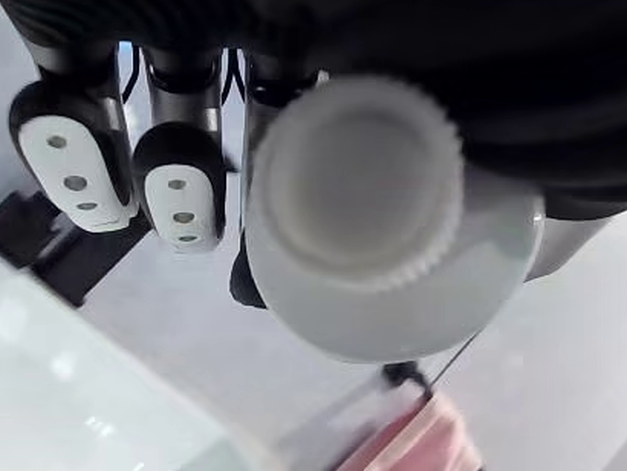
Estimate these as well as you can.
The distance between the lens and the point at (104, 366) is 34.2cm.
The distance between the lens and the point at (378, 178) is 6.5cm.
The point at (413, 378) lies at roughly 73.8cm from the camera.
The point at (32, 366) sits 30.7cm from the camera.
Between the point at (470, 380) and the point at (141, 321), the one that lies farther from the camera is the point at (470, 380).
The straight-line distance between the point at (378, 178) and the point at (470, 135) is 1.3cm.
